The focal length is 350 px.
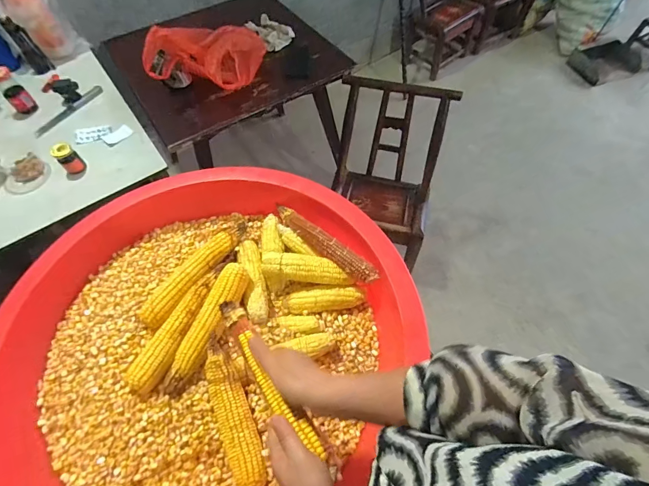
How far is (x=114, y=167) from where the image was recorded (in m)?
0.949

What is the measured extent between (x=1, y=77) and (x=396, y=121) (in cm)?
116.4

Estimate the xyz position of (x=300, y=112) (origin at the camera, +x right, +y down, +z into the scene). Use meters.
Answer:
(-0.129, -0.692, 1.865)

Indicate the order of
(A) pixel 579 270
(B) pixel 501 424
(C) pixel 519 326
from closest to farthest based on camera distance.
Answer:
(B) pixel 501 424 → (C) pixel 519 326 → (A) pixel 579 270

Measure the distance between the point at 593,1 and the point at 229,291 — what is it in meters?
2.334

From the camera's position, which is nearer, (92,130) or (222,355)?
(222,355)

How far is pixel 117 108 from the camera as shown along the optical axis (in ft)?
3.444

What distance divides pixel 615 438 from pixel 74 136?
4.130ft

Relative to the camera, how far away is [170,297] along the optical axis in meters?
0.638

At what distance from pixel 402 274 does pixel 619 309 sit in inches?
54.18

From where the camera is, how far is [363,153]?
51.95 inches

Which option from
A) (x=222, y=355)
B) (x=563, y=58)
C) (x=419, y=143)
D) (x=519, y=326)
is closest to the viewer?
(x=222, y=355)

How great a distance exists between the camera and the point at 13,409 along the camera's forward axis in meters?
0.536

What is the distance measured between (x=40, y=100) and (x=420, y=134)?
1188mm

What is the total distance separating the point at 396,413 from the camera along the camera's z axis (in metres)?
0.363

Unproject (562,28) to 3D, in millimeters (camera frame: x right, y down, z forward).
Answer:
(1351, -1215, 1997)

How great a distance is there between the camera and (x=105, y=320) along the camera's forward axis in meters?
0.643

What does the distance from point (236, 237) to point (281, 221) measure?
95 millimetres

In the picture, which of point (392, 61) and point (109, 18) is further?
point (392, 61)

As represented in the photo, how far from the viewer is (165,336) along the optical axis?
59.8 centimetres

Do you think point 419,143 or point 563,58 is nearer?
point 419,143

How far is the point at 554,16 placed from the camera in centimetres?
199.9

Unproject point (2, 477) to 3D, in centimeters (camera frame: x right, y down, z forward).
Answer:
(-43.6, 31.9, 47.8)
